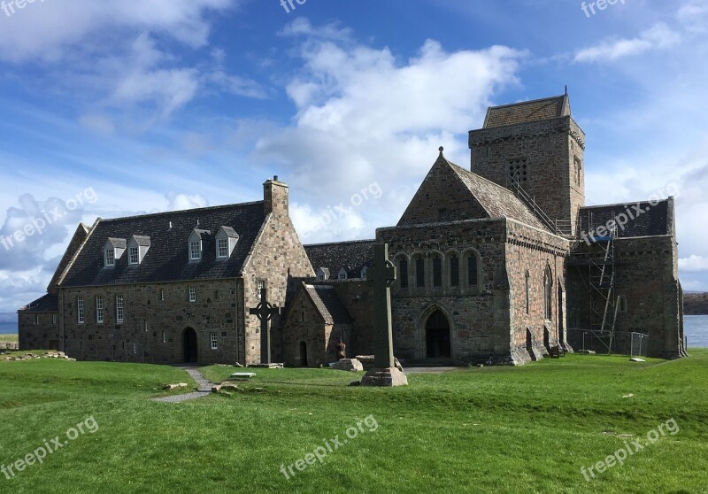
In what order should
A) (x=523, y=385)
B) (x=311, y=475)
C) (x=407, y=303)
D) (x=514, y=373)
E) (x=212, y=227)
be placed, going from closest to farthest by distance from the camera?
(x=311, y=475)
(x=523, y=385)
(x=514, y=373)
(x=407, y=303)
(x=212, y=227)

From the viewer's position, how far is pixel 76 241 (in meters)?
57.5

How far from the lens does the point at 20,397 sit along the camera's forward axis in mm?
25484

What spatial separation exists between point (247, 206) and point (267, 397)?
24582 millimetres

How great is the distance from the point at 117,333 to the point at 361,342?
17377 millimetres

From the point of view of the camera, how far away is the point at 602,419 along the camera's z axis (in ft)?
60.6

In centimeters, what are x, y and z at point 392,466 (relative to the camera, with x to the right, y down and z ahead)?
(82, 471, 1477)

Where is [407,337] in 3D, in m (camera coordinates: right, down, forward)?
(3.10, 5.26, 39.97)

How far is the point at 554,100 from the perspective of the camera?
5378cm

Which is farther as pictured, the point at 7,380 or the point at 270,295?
the point at 270,295

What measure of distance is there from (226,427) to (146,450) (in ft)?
7.29

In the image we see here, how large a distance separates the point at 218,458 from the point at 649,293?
38560 mm

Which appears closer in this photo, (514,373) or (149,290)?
(514,373)

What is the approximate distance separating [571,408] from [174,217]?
3715cm

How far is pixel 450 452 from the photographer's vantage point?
15.3 m

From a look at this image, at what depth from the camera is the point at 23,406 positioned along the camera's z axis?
23.7 metres

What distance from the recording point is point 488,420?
18781mm

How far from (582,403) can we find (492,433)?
4.54 m

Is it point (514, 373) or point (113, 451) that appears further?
point (514, 373)

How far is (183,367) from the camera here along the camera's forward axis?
3953 centimetres

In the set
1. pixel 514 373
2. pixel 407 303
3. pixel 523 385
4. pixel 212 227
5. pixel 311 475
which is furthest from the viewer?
pixel 212 227

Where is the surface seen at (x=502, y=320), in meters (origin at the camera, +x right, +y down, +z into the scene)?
(7.93, 3.95, 36.88)

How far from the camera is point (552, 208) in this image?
52.1 metres
